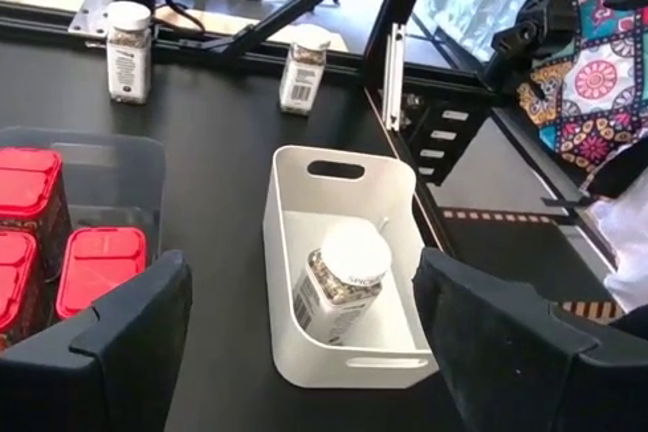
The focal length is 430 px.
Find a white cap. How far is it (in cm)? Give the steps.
Position in the image: (354, 247)
Edges: (332, 228), (380, 277)
Size in pixels = sqrt((380 - 332)**2 + (277 - 228)**2) = 69 px
True size ~ 4.7 cm
Distance = focal length * true size / size in pixels = 430 * 4.7 / 69 = 29.3 cm
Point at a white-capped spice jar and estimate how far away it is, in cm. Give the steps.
Position in the image: (130, 15)
Edges: (127, 102), (129, 1)
Size in pixels = sqrt((129 - 127)**2 + (102 - 1)**2) = 101 px
True size ~ 11.4 cm
Distance = focal length * true size / size in pixels = 430 * 11.4 / 101 = 48.5 cm
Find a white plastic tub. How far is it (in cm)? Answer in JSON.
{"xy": [383, 359], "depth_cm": 27.9}
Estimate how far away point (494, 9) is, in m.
2.773
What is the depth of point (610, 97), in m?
1.983
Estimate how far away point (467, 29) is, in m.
3.050
